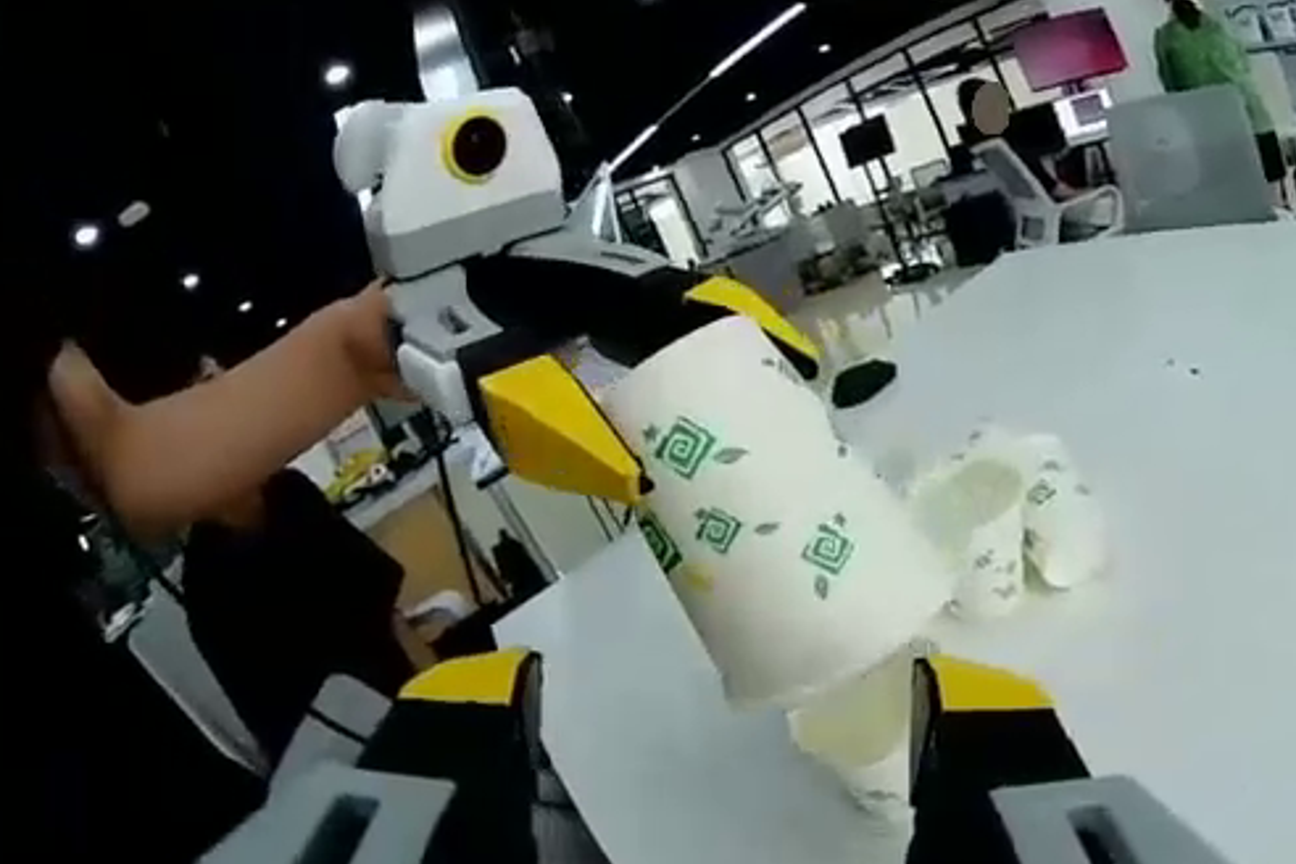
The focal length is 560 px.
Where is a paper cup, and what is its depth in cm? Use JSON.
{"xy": [804, 572], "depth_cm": 11.1}
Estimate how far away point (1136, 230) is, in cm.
113.0
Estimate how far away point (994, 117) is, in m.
1.83
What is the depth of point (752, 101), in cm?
544.7
